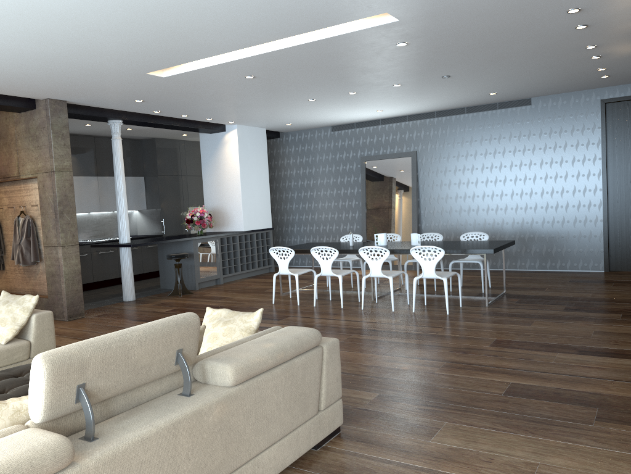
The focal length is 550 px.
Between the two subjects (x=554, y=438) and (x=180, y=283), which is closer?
(x=554, y=438)

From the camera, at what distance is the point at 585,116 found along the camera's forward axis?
9.00 meters

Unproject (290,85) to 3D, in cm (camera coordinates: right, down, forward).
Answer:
(-33, -203, 732)

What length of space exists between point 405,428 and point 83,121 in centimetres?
802

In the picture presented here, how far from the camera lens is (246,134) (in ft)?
35.3

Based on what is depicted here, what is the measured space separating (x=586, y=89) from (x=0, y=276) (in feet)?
32.1

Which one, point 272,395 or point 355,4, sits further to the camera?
point 355,4

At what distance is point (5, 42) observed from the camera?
486 cm

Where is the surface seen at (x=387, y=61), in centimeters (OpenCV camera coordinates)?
(83, -203, 633)

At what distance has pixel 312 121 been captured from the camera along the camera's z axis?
1069 cm

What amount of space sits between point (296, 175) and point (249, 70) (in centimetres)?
574

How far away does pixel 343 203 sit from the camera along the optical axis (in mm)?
11519

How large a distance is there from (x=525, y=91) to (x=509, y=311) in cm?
408

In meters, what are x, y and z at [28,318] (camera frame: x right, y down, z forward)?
(-2.50, 0.71, 4.76)

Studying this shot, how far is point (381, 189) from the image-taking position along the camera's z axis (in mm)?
10951

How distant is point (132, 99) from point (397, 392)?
568cm

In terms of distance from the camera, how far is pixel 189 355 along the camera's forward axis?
2.54 meters

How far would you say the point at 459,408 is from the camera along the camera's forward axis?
3.64m

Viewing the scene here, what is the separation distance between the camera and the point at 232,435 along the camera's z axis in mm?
2494

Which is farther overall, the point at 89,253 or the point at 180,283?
the point at 89,253

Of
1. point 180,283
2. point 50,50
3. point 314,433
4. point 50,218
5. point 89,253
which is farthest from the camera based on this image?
point 89,253

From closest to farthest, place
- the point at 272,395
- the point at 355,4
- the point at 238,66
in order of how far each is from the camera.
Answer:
the point at 272,395
the point at 355,4
the point at 238,66

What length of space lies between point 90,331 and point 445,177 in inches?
265
